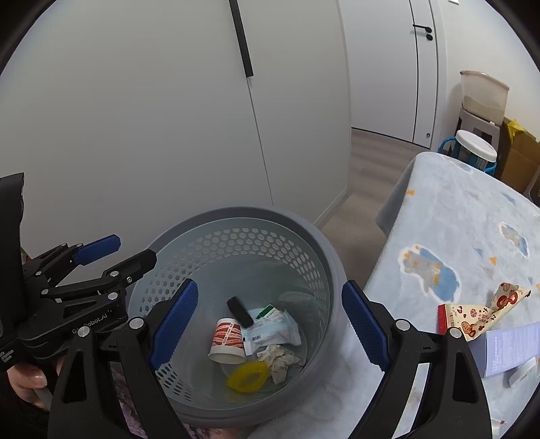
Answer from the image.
**Question:** Measure how far the white wrapper at pixel 273,329 and the black strap at pixel 240,311 are from each other. Answer in inches.
**Answer:** 3.4 inches.

**Question:** Work out how far the yellow lid at pixel 248,377 is from the camera's viewpoint. Answer in inches.
**Answer:** 12.0 inches.

**Question:** the red-and-white paper cup at pixel 227,341 further than 8.9 inches from cam
**Answer:** Yes.

